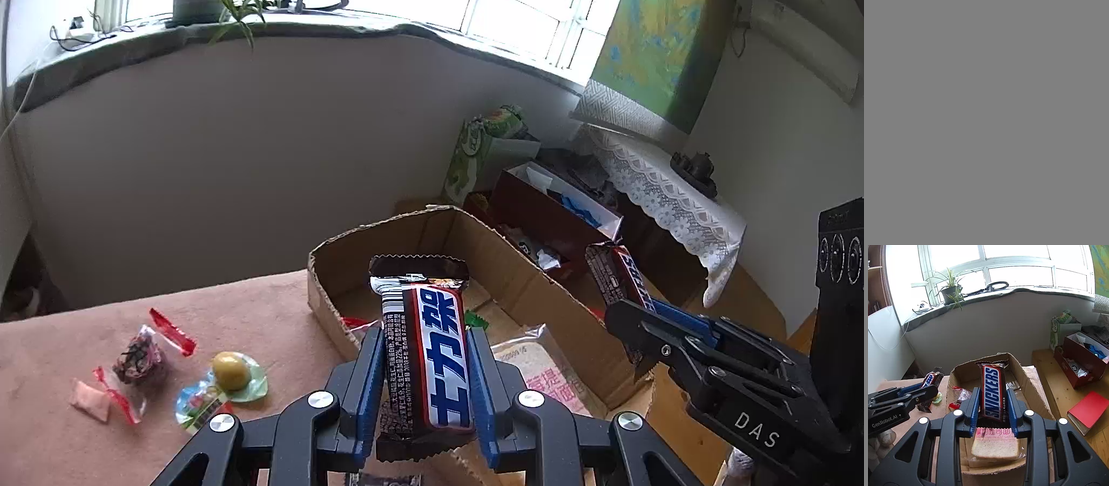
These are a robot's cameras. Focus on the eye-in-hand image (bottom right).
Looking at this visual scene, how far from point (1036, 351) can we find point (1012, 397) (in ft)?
2.60

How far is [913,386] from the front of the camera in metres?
0.16

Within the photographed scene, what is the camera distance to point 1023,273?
102.7 cm

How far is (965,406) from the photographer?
9.0 cm

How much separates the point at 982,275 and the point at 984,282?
0.10 m

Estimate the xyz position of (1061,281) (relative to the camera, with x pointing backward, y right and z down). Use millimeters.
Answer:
(-983, 990, -1145)

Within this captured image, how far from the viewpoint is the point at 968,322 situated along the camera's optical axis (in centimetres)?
68.6

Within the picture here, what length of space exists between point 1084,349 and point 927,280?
172.3 centimetres

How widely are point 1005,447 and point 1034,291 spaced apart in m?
0.75

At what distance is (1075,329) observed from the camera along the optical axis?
564mm

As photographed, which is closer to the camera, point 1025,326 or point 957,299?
point 957,299

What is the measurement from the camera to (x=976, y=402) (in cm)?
9.9

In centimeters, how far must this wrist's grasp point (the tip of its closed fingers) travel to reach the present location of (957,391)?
15.6

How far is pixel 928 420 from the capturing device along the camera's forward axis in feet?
0.23

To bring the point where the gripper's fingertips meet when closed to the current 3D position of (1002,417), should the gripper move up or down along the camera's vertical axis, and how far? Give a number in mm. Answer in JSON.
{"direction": "down", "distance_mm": 18}

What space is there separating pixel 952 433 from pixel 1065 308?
878 millimetres

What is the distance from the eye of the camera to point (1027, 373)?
0.32 m

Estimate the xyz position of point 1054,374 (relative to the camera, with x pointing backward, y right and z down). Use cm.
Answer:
(-59.7, 38.8, 5.7)

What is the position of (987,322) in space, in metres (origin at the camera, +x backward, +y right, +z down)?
(-0.688, -0.007, -0.270)

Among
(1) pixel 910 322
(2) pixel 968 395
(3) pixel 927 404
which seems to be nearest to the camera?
(3) pixel 927 404

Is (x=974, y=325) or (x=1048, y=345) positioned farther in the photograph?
(x=1048, y=345)

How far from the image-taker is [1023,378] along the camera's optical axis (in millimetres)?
248

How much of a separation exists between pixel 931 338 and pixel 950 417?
32.07 inches

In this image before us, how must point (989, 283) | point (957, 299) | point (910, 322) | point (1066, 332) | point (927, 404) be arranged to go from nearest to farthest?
point (927, 404) → point (957, 299) → point (1066, 332) → point (910, 322) → point (989, 283)

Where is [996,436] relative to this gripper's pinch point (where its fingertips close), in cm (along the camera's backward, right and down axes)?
(-3.5, 0.8, 8.6)

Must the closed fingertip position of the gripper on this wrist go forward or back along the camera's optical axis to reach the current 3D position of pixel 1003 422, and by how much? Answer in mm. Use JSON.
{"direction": "back", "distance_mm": 27}

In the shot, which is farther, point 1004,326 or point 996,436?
point 1004,326
